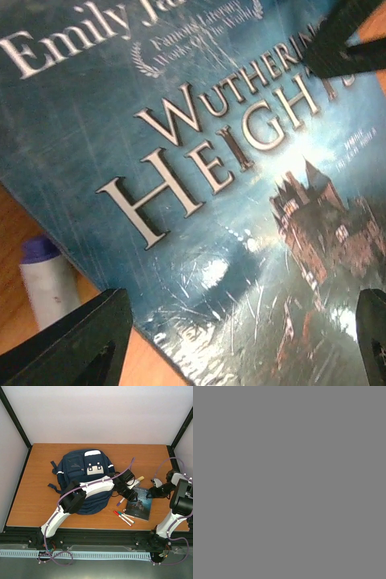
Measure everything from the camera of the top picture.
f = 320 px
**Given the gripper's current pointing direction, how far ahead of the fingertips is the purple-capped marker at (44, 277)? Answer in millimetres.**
Something like 7 millimetres.

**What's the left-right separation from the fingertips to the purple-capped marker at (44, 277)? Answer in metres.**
Probably 0.064 metres left.

